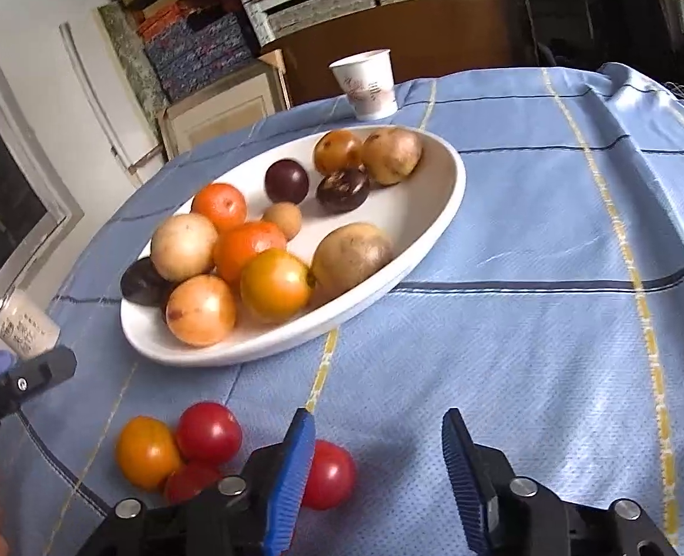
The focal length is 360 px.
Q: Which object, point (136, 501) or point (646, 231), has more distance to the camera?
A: point (646, 231)
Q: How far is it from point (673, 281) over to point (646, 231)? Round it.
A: 0.04 m
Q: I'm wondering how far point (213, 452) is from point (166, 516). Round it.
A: 0.08 m
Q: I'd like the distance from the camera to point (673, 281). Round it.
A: 0.13 m
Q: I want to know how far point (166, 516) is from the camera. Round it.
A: 0.06 m
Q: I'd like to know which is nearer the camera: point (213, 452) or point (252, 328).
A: point (213, 452)
